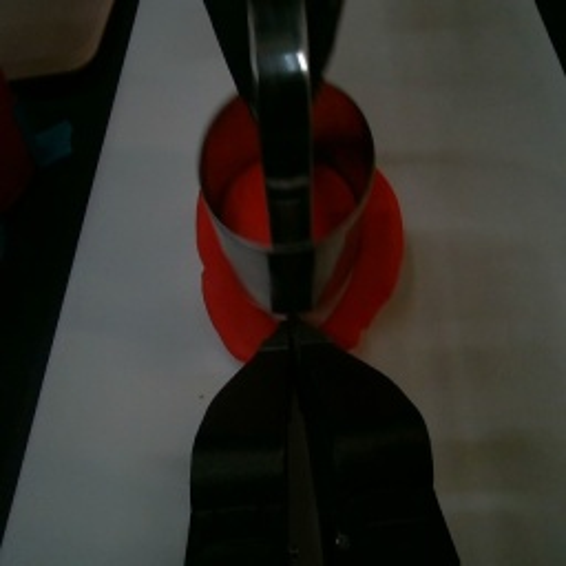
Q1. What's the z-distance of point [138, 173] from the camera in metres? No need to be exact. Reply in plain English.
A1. From the look of it, point [138, 173] is 0.21 meters from the camera.

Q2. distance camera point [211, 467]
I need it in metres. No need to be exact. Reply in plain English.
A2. The camera is separated from point [211, 467] by 0.07 meters.

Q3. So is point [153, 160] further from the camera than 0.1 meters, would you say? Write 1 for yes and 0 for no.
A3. 1

